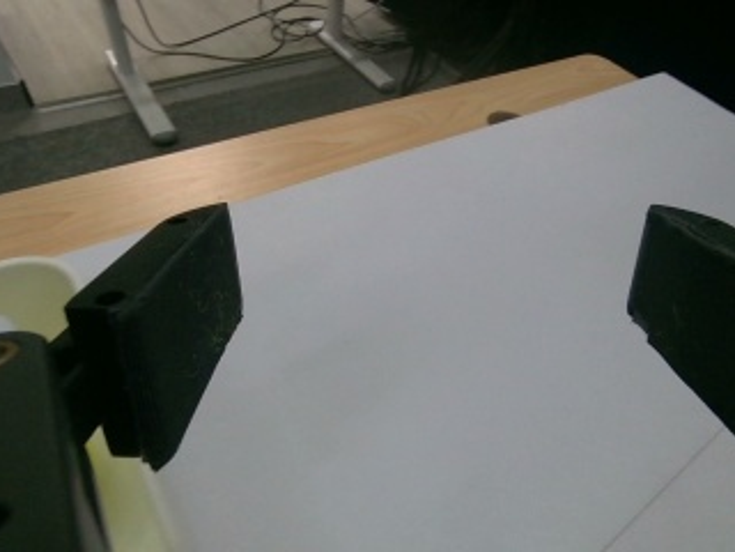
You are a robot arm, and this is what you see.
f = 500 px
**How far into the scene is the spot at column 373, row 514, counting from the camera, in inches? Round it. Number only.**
9

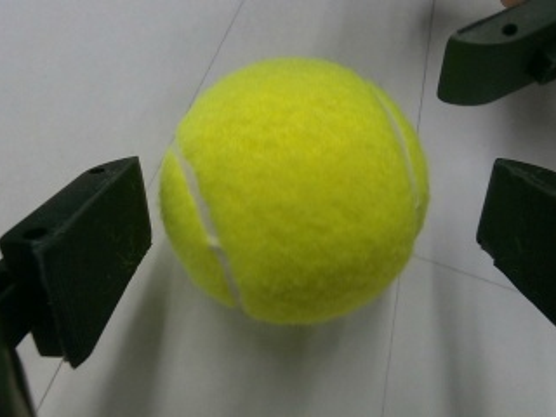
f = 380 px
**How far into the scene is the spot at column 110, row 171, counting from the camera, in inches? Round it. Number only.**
3

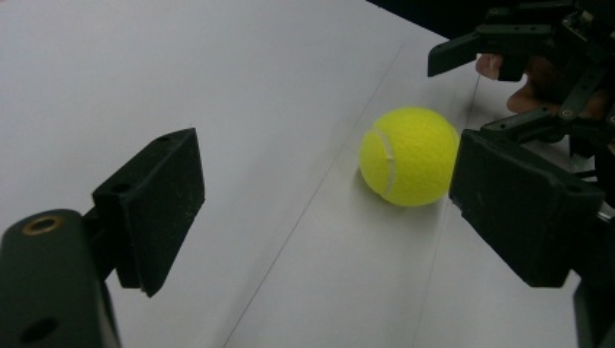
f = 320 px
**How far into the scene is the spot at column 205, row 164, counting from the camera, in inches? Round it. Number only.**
8

